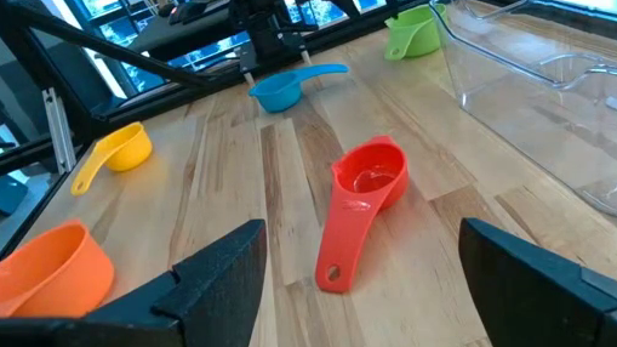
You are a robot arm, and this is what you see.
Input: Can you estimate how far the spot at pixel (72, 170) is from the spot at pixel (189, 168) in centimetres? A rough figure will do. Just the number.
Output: 27
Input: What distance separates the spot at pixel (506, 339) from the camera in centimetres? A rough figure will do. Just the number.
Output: 8
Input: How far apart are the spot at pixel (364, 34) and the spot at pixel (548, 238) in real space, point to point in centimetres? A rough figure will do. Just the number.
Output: 55
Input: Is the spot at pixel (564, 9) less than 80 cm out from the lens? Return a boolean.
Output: True
